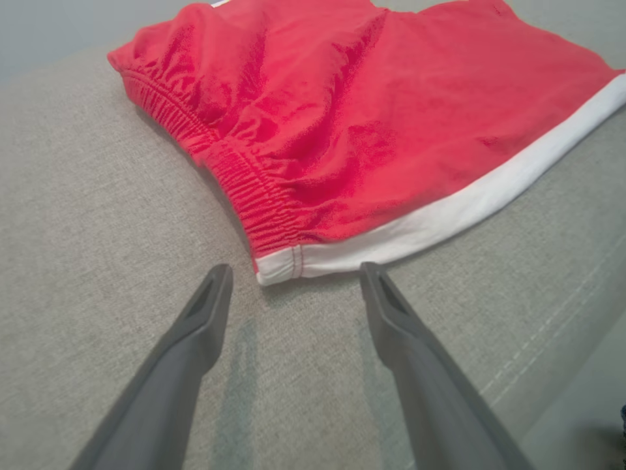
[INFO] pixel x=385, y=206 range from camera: 13.3 centimetres
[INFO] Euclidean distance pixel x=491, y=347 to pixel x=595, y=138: 15.7 centimetres
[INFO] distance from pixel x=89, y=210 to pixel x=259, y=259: 9.8 centimetres
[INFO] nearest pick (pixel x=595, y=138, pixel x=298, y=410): pixel x=298, y=410
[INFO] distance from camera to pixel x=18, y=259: 13.3 centimetres
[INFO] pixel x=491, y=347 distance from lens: 13.0 centimetres
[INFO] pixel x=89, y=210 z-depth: 14.9 centimetres
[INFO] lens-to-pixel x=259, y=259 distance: 11.2 centimetres
